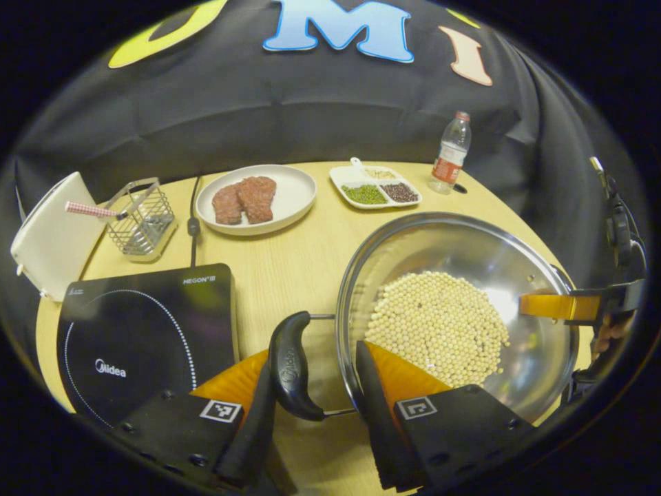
Depth reading at the surface at <142, 270>? Answer in inches.

9.9 inches.

Tell me the distance from the camera to the glossy black induction cooktop at <144, 331>. Answer in inches.

5.4 inches.

Say the depth of the surface at <359, 272>. Answer in inches.

6.6 inches.

Where along the depth axis is the surface at <377, 253>, counting from the camera? Answer in inches.

7.5 inches.

